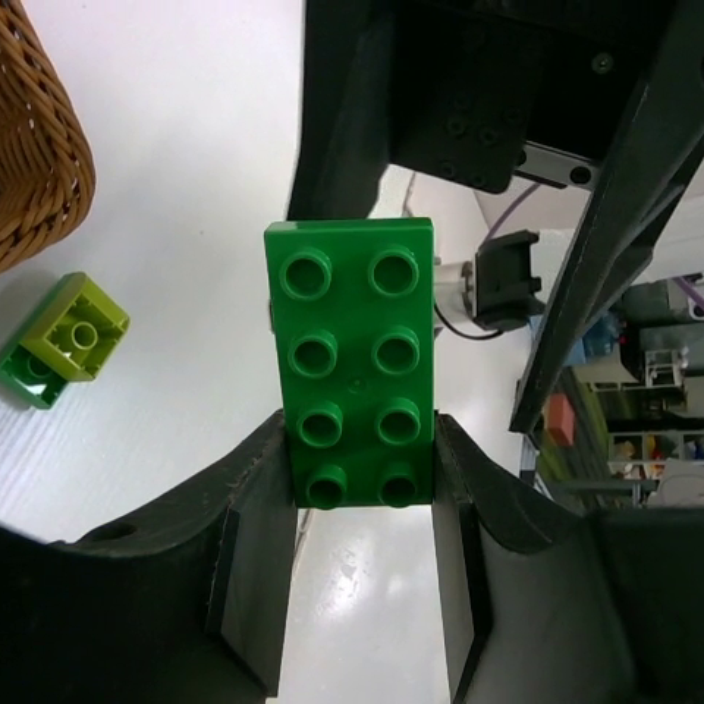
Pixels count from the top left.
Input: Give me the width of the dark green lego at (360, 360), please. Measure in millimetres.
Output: 30 millimetres
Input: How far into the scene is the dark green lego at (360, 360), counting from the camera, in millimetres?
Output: 113 millimetres
